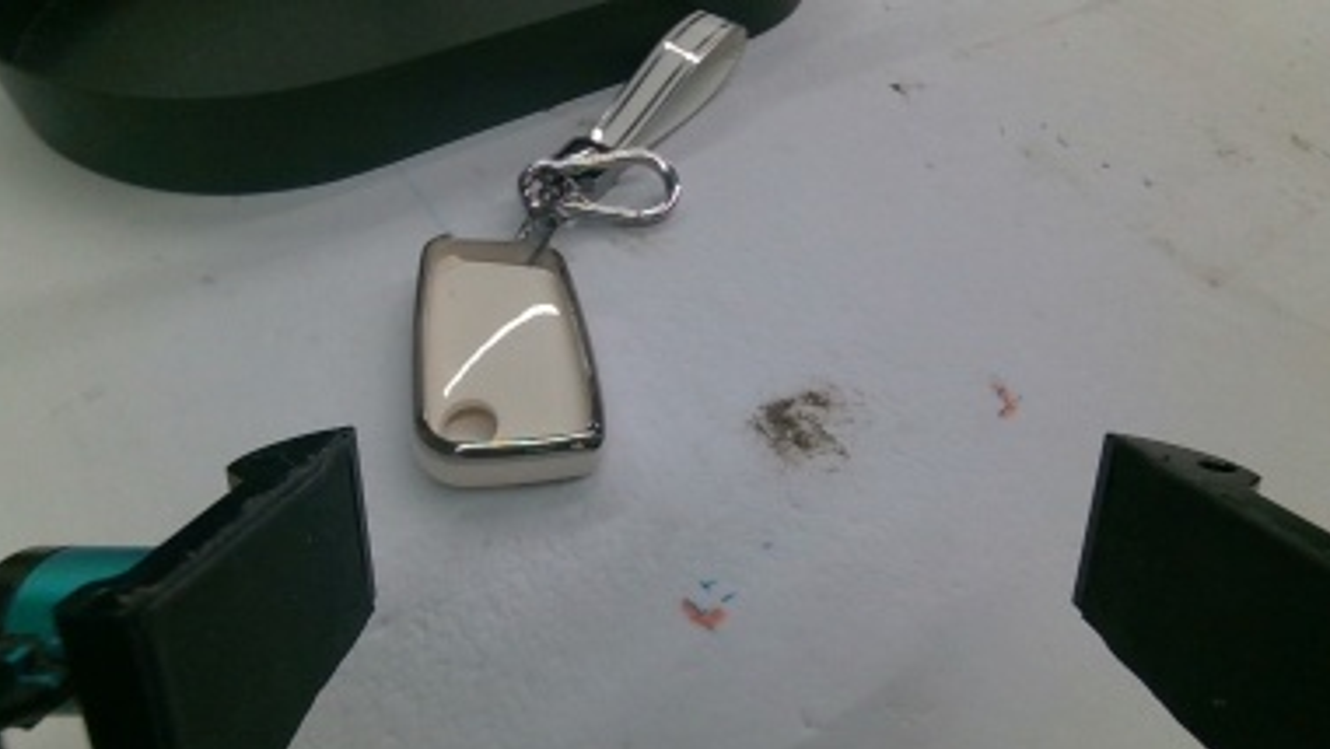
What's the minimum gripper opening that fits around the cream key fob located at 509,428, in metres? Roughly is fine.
It measures about 0.04 m.
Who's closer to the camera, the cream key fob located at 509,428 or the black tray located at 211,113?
The nearer one is the cream key fob.
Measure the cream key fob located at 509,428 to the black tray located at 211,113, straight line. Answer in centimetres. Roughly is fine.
Approximately 12 cm.
